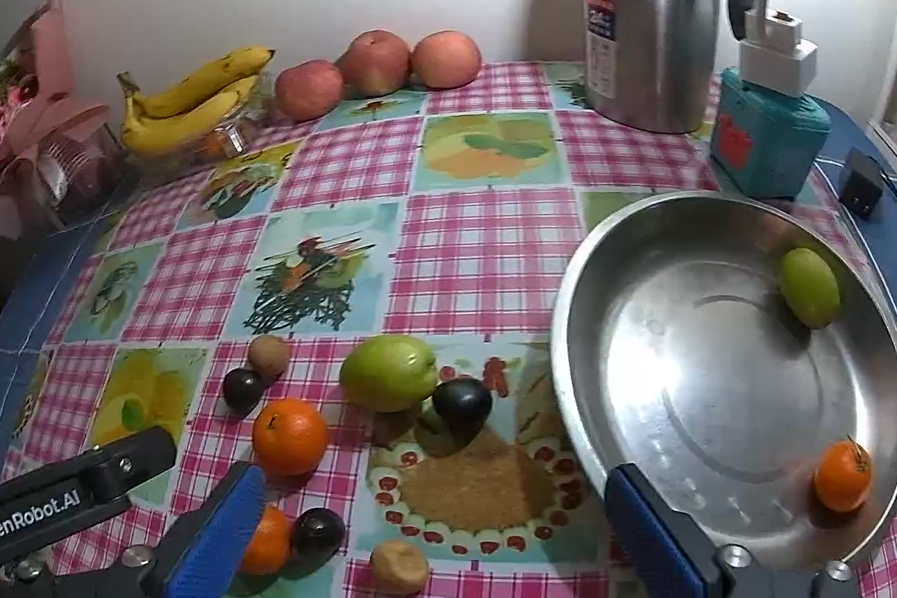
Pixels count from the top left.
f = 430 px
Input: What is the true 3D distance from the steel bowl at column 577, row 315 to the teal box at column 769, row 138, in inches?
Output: 8.2 inches
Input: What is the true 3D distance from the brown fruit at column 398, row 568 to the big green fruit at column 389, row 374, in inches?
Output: 3.4 inches
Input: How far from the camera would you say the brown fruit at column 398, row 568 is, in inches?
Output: 6.2 inches
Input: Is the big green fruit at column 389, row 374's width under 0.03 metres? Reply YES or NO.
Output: NO
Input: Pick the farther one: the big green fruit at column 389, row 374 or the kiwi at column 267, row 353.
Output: the kiwi
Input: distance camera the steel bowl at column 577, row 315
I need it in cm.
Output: 19.7 centimetres
